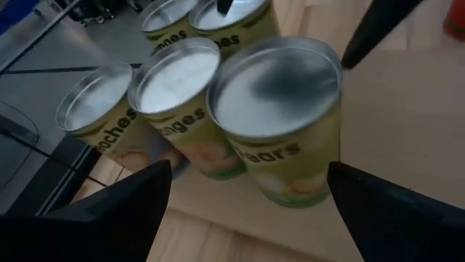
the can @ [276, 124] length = 10.9 centimetres
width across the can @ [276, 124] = 6.0 centimetres
